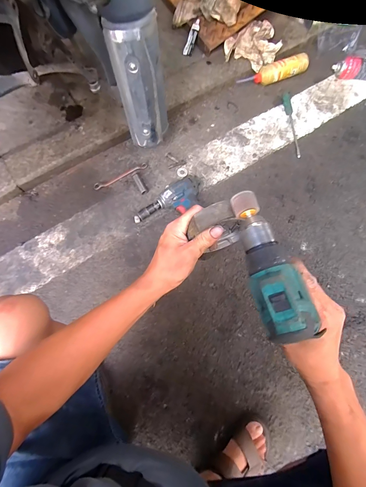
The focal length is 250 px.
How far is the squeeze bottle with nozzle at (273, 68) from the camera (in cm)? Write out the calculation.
Opposite edges: (236, 83), (308, 57)
Physical span across the view: about 28.7 cm
Span in pixels = sqrt((308 - 236)^2 + (83 - 57)^2) = 77 px
Depth = focal length * physical span / span in pixels = 250 * 28.7 / 77 = 93.2 cm
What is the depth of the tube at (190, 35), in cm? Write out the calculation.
Opposite edges: (198, 18), (185, 56)
Physical span across the view: about 14.6 cm
Span in pixels = sqrt((198 - 185)^2 + (56 - 18)^2) = 40 px
Depth = focal length * physical span / span in pixels = 250 * 14.6 / 40 = 91.2 cm
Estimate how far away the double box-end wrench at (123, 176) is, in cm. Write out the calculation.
Opposite edges: (93, 188), (147, 166)
Physical span across the view: about 19.3 cm
Span in pixels = sqrt((147 - 93)^2 + (188 - 166)^2) = 58 px
Depth = focal length * physical span / span in pixels = 250 * 19.3 / 58 = 83.2 cm
